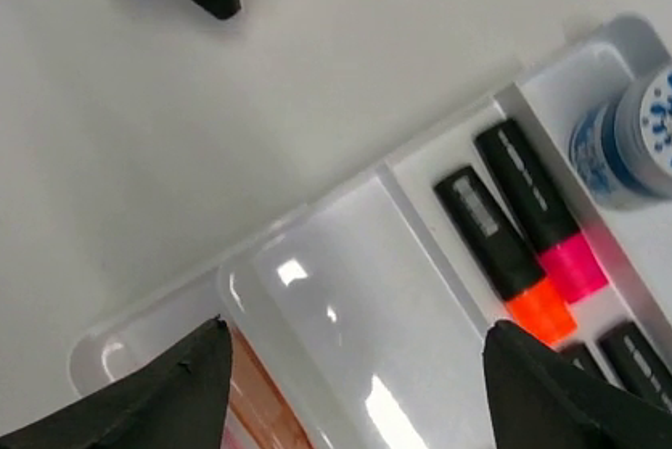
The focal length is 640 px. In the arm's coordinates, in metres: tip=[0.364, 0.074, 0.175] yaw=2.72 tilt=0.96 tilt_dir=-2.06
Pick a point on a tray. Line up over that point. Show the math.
Tray: at (360, 300)
Where the gripper would land: (329, 322)
Error right in the picture ≈ 0.017 m
Error up in the picture ≈ 0.012 m
Picture right, in the arm's axes = (cos(yaw), sin(yaw)) = (cos(2.72), sin(2.72)) = (-0.912, 0.409)
Picture up, in the arm's axes = (-sin(yaw), cos(yaw)) = (-0.409, -0.912)
Move = error right × picture right + error up × picture up = 0.017 × (-0.912, 0.409) + 0.012 × (-0.409, -0.912) = (-0.020, -0.004) m
Goal = tip + move = (0.364, 0.074) + (-0.020, -0.004) = (0.344, 0.070) m
Distance to move = √((-0.020)² + (-0.004)²) = 0.02040 m
Lined up to begin with (within 0.02 m)? 0.02040 ≥ 0.02, so no
